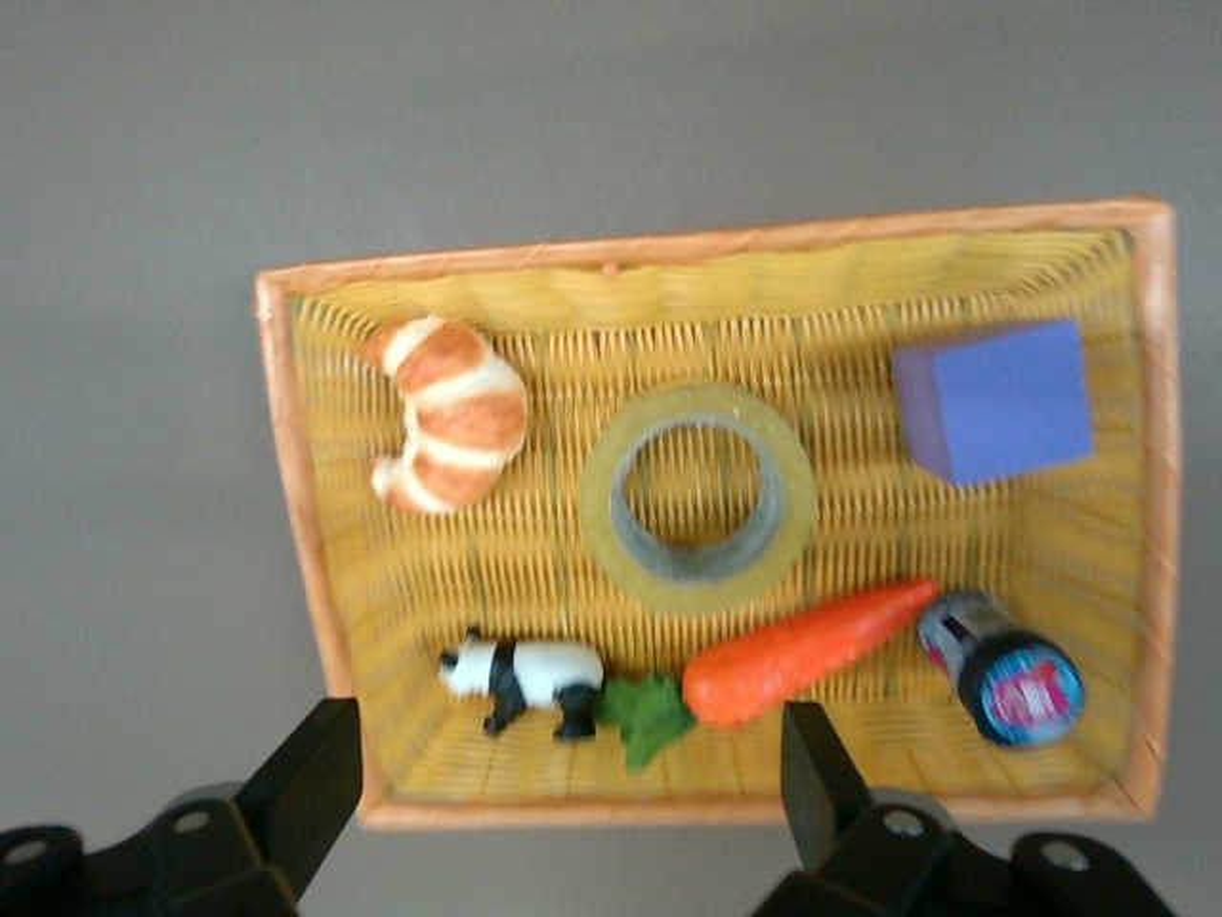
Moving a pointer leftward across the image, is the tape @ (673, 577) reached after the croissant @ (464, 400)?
No
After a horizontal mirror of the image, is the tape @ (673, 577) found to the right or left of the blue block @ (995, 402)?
Right
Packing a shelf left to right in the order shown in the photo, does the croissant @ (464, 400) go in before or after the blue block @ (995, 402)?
Before
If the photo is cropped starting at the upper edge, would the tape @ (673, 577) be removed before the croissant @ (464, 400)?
No
